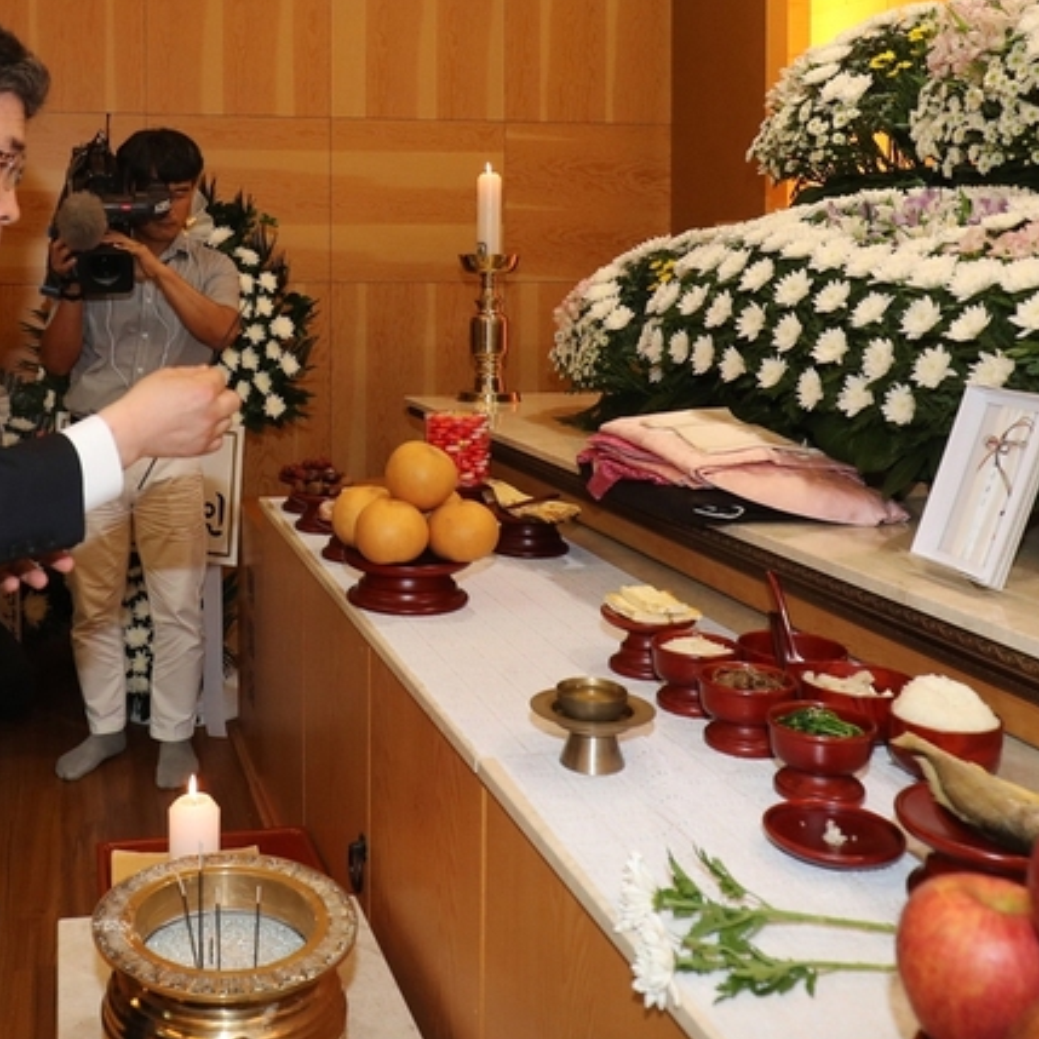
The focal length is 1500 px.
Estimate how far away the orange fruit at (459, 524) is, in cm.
240.8
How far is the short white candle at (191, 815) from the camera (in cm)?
201.2
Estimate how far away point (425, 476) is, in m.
2.479
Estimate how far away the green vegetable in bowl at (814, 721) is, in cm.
149.5
